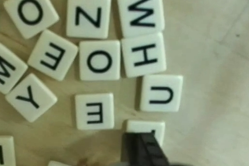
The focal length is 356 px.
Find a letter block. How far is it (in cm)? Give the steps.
Position in the image: (99, 61)
Edge pixels: (79, 61), (120, 59)
Size in pixels = sqrt((120 - 79)^2 + (61 - 59)^2) = 41 px
Actual size ≈ 1.9 cm
Depth = focal length * actual size / size in pixels = 356 * 1.9 / 41 = 16.5 cm
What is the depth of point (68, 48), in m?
0.16
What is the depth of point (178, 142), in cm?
18.5
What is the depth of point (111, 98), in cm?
17.3
